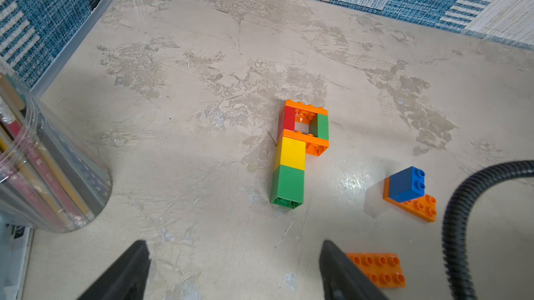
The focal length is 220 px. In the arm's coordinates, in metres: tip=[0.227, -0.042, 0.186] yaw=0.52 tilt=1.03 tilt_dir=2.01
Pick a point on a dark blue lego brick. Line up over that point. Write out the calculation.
Dark blue lego brick: pixel (406, 181)
Spot straight below the gripper: (213, 266)
Offset right in the image ~ 0.231 m
Offset up in the image ~ 0.084 m
Image right, in the arm's axes = (cos(yaw), sin(yaw)) = (cos(0.52), sin(0.52)) = (0.868, 0.497)
Image up, in the arm's axes = (-sin(yaw), cos(yaw)) = (-0.497, 0.868)
Move = offset right * image right + offset up * image up = 0.231 * (0.868, 0.497) + 0.084 * (-0.497, 0.868) = (0.159, 0.188) m
New position = tip + move = (0.227, -0.042) + (0.159, 0.188) = (0.386, 0.146) m
Length of the move = sqrt(0.159**2 + 0.188**2) = 0.246 m
Lined up to begin with (within 0.02 m)? 0.246 >= 0.02, so no
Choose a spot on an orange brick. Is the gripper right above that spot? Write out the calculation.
Orange brick: pixel (380, 266)
Spot straight below the gripper: (213, 266)
Offset right in the image ~ 0.193 m
Offset up in the image ~ 0.000 m
Image right, in the arm's axes = (cos(yaw), sin(yaw)) = (cos(0.52), sin(0.52)) = (0.868, 0.497)
Image up, in the arm's axes = (-sin(yaw), cos(yaw)) = (-0.497, 0.868)
Move = offset right * image right + offset up * image up = 0.193 * (0.868, 0.497) + 0.000 * (-0.497, 0.868) = (0.168, 0.096) m
New position = tip + move = (0.227, -0.042) + (0.168, 0.096) = (0.395, 0.054) m
Length of the move = sqrt(0.168**2 + 0.096**2) = 0.193 m
Lined up (within 0.02 m)? 0.193 >= 0.02, so no
